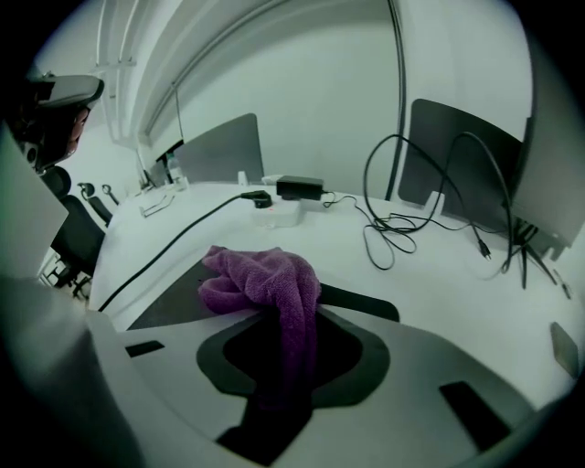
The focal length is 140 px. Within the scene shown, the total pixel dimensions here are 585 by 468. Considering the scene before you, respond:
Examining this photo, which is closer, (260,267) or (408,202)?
(260,267)

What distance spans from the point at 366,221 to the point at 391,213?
80 mm

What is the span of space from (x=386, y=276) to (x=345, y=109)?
0.622m

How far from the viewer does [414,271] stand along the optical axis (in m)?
0.147

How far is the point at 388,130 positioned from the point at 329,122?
9.45 inches

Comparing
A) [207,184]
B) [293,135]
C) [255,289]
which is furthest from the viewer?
[207,184]

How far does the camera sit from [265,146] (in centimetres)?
68.9

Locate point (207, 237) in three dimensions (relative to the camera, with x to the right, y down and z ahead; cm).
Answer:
(-16.9, 0.8, 24.0)

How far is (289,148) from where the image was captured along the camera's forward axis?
634mm

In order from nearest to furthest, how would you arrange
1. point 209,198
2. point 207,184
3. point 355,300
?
1. point 355,300
2. point 209,198
3. point 207,184

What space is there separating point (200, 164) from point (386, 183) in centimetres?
91.1

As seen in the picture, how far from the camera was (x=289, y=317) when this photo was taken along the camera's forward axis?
8.6cm

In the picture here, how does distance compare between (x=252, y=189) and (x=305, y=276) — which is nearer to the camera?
(x=305, y=276)

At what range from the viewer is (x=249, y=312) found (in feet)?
0.287

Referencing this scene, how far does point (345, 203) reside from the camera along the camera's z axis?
32.2 centimetres

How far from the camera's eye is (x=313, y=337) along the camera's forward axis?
85mm

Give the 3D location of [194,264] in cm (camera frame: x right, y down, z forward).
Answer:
(-15.5, 4.9, 18.2)

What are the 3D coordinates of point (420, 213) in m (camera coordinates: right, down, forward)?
(0.305, -0.048, 0.263)

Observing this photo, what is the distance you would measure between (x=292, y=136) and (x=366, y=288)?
70.5cm

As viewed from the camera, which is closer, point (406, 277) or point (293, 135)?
point (406, 277)

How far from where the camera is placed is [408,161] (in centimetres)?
23.6

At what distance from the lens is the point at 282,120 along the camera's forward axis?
1.847 ft

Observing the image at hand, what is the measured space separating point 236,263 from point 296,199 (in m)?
0.195
